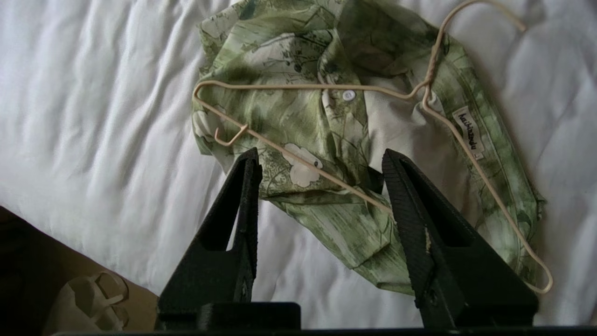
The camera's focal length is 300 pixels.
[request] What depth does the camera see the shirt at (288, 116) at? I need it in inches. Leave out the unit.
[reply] 12.2
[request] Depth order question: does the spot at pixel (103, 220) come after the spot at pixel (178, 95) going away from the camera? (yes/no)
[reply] yes
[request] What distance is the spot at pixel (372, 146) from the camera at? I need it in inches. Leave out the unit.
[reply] 11.3
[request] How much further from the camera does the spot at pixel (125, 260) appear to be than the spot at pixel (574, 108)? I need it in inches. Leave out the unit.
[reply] 6.7
